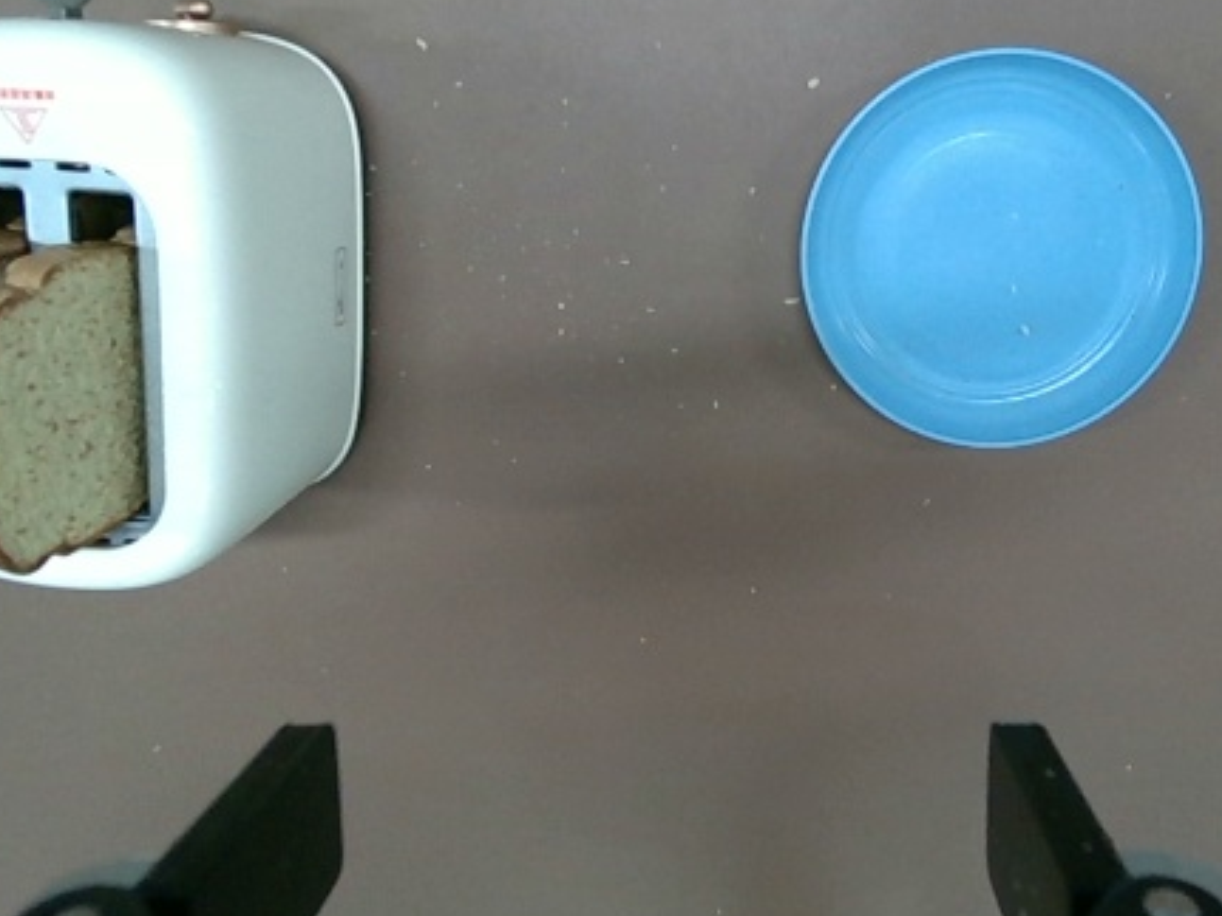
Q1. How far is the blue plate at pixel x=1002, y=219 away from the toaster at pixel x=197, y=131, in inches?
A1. 14.5in.

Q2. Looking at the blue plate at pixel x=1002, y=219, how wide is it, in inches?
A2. 7.8in.

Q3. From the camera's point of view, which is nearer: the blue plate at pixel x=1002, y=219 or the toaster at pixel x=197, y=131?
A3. The toaster.

